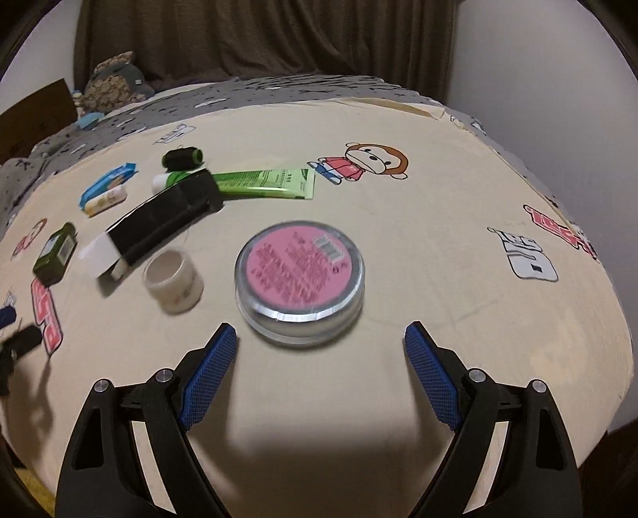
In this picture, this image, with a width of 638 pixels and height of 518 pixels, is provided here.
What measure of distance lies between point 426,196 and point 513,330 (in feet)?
0.476

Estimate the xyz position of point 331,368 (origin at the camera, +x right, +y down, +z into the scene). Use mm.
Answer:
(6, 52, 112)

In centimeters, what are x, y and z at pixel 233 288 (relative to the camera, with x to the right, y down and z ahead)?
(-5.2, 1.6, 14.4)

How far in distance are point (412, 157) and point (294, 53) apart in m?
1.262

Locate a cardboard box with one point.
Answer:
(35,115)

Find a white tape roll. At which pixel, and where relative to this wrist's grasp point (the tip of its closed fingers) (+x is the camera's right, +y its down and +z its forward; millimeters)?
(173,281), offset (-78, -26, -14)

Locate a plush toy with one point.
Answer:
(115, 81)

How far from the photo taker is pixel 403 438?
8.6 cm

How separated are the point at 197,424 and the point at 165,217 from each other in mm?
147

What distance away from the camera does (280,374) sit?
11.0cm

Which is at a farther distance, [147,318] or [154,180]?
[154,180]

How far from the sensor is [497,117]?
0.919 meters

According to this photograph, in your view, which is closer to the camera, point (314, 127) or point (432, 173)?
point (432, 173)

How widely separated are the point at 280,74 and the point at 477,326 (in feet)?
4.677

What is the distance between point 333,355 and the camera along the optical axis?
0.382 feet

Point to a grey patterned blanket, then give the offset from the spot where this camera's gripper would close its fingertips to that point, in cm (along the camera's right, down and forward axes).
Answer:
(279, 93), offset (-9.9, -45.9, 37.7)

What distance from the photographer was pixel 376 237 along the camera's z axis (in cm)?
17.4

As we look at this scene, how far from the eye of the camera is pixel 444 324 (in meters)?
0.126

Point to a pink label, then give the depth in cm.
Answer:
(298, 279), 11.3 cm

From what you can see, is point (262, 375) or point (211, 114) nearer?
point (262, 375)

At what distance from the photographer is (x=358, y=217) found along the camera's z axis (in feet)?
0.619

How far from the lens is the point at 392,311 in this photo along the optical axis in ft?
0.436

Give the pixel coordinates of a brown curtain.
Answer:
(258,35)
